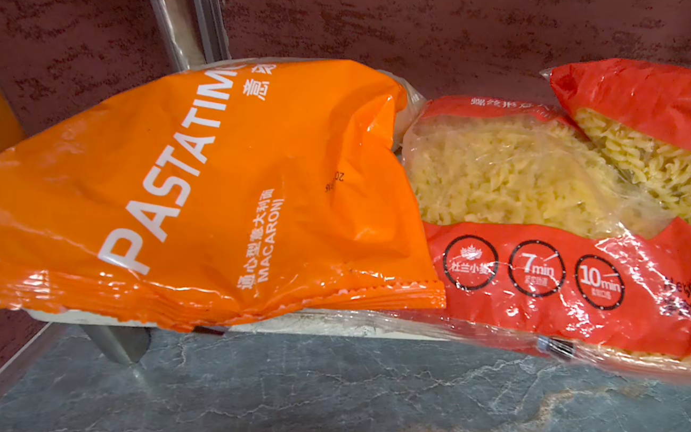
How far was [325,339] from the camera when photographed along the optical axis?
23.7 cm

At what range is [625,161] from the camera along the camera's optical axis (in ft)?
0.587

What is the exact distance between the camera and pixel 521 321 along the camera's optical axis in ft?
0.424

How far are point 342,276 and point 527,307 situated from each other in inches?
2.87

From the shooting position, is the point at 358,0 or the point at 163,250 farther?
the point at 358,0

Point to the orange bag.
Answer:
(184, 194)

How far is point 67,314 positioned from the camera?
186mm

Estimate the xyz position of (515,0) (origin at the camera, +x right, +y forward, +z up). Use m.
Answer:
(0.166, 0.342, 0.193)

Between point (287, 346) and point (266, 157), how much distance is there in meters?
0.115

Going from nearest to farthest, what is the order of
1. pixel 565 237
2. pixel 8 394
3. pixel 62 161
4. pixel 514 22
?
pixel 565 237 < pixel 62 161 < pixel 8 394 < pixel 514 22

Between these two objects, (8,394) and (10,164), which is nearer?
(10,164)

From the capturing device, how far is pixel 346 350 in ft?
0.753

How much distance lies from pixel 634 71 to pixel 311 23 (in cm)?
32.8

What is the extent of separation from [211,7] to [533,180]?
38.9 centimetres

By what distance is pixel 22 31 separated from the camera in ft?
0.944

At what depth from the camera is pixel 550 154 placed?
0.184m

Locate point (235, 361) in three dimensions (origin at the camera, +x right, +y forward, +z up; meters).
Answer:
(-0.066, 0.229, -0.085)

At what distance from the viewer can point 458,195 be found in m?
0.169
